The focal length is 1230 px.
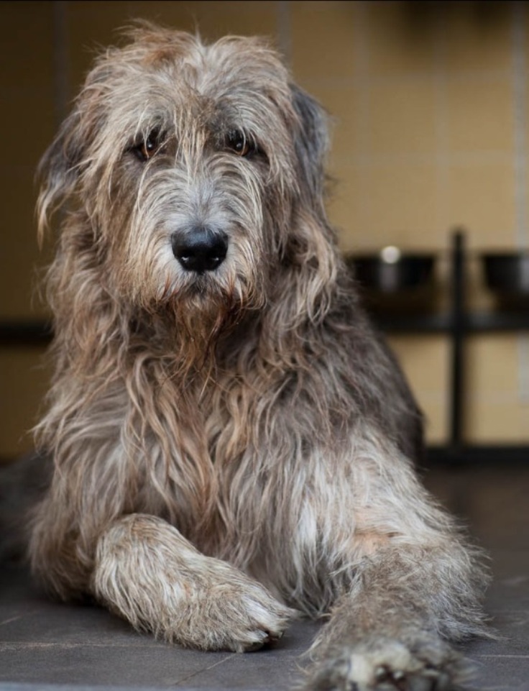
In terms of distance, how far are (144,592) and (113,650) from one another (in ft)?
0.54

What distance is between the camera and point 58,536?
3479 mm

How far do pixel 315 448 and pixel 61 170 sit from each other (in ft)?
3.68

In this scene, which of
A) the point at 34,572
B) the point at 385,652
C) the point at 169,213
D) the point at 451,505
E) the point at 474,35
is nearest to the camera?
the point at 385,652

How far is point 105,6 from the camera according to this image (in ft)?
24.5

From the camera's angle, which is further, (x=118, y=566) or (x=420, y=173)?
(x=420, y=173)

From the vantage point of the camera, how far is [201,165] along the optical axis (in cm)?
318

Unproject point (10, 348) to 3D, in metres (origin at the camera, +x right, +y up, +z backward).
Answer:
(-1.64, -0.02, -7.98)

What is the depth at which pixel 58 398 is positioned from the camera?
140 inches

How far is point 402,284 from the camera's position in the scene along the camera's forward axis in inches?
285

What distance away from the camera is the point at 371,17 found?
25.1 ft

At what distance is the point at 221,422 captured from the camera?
11.0ft

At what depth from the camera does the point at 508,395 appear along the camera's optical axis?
784cm

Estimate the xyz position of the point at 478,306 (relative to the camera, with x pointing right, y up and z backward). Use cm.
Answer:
(136, 25, -785)

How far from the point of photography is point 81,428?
3441 mm

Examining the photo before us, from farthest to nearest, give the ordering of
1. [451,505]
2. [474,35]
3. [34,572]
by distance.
[474,35]
[451,505]
[34,572]

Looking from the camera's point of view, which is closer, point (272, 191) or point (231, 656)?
point (231, 656)

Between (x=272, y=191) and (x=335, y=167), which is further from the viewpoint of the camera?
(x=335, y=167)

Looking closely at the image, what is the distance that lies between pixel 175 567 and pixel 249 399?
541 millimetres

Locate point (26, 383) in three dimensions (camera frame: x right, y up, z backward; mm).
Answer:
(-1530, -245, -7938)

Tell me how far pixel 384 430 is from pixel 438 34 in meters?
4.79

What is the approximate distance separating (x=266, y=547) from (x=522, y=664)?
33.1 inches

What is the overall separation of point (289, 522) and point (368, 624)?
2.48 ft
